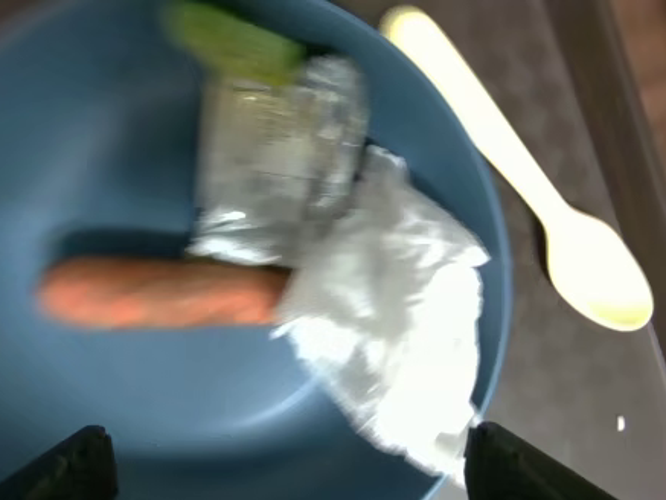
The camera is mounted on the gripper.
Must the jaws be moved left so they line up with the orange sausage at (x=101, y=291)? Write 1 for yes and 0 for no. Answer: 1
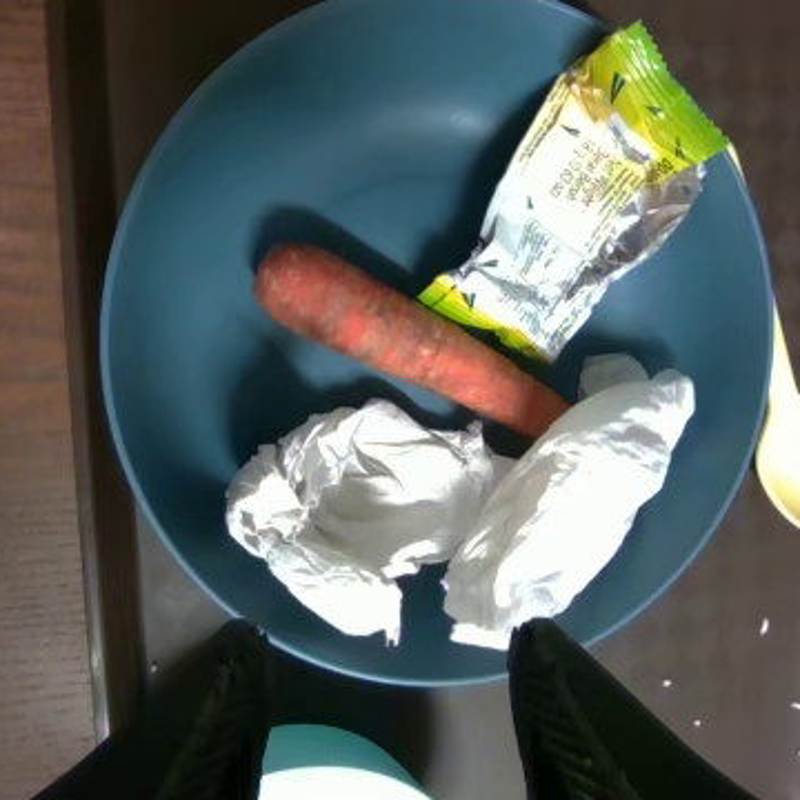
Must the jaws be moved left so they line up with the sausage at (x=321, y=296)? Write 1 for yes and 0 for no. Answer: 1
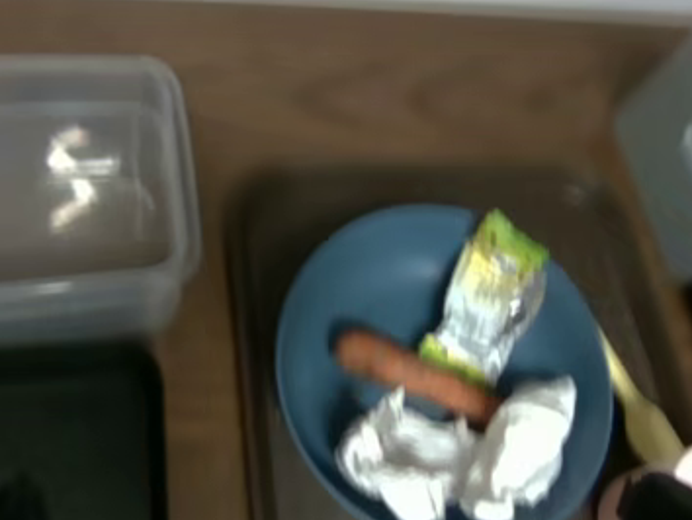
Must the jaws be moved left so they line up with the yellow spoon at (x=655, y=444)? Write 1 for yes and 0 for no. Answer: 0
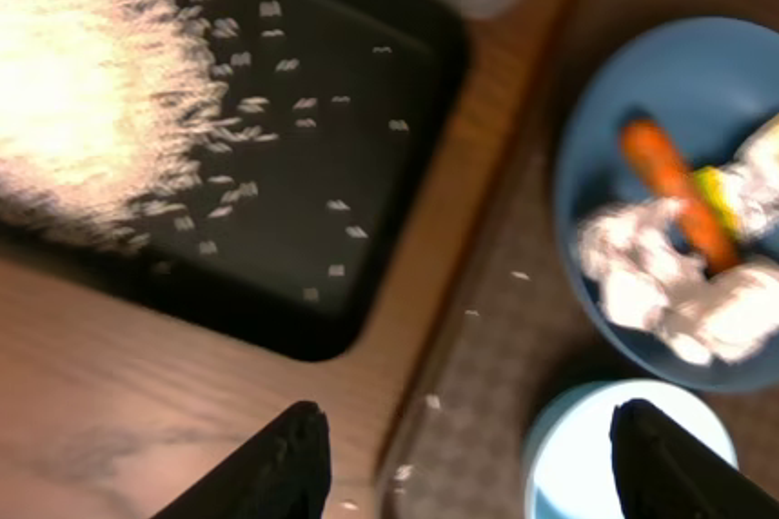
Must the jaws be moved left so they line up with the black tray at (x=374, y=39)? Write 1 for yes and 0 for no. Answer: 1
